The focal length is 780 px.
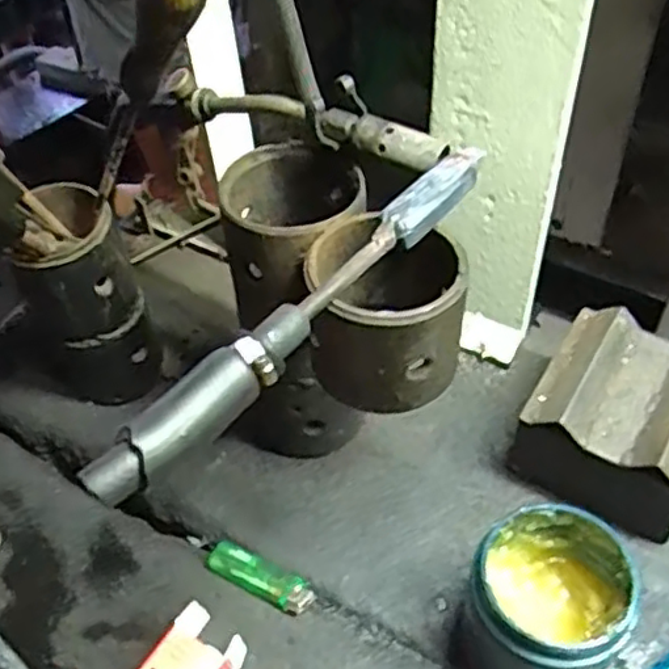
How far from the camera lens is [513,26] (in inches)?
24.74

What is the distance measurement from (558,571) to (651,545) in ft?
0.319

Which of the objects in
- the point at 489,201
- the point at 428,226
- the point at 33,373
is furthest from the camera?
the point at 489,201

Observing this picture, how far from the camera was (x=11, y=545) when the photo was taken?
0.582 meters

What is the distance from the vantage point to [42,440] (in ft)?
2.149

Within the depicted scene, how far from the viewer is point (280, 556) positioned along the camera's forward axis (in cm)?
55.8

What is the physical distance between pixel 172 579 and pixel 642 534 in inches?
13.19

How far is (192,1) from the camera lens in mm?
345

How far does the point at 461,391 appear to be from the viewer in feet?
2.095

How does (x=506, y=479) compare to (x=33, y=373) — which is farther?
(x=33, y=373)

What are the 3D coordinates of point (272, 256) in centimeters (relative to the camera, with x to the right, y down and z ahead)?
(-3.6, -4.6, 45.6)

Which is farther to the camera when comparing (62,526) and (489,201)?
(489,201)

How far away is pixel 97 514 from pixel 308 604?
0.602 ft

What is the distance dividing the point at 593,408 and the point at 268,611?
261mm

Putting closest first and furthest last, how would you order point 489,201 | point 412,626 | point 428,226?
point 428,226, point 412,626, point 489,201

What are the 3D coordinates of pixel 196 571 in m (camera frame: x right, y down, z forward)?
(-0.099, 0.169, 0.558)

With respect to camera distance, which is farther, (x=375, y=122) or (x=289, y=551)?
(x=289, y=551)

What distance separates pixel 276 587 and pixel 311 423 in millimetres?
116

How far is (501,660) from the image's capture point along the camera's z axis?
48.5 centimetres

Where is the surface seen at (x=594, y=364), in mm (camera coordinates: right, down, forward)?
(180, 20, 541)

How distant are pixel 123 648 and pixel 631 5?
2.607 ft

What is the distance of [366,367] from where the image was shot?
423 millimetres

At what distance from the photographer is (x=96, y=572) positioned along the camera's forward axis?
22.34 inches
